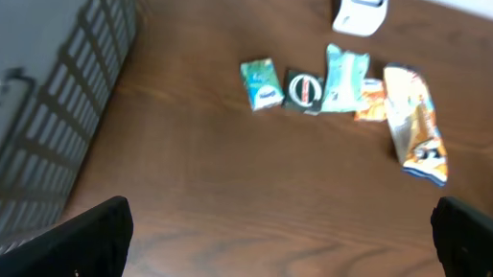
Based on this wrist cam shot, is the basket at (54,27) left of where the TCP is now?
yes
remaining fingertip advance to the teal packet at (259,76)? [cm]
39.8 cm
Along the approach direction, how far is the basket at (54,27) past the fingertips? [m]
0.141 m
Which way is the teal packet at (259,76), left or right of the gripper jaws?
left
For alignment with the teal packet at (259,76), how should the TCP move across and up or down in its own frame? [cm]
left 3.2 cm, down 10.6 cm
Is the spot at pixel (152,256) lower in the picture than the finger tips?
yes
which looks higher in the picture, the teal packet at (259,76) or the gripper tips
the teal packet at (259,76)
